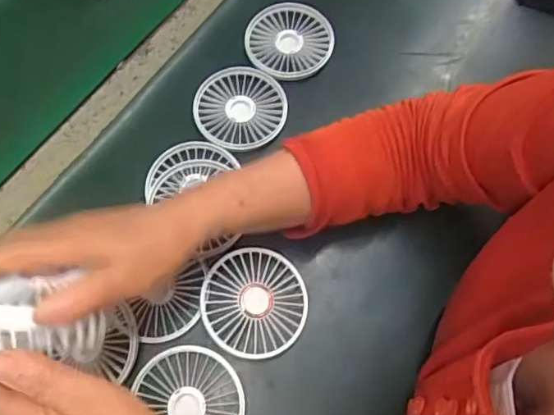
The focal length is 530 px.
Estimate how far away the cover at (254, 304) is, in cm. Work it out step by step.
Edges: (254, 247), (254, 360)
Real span ≈ 9.5 cm
Apparent span = 360 - 247 = 113 px
Distance from the camera = focal length × real span / apparent span = 530 × 9.5 / 113 = 44.6 cm
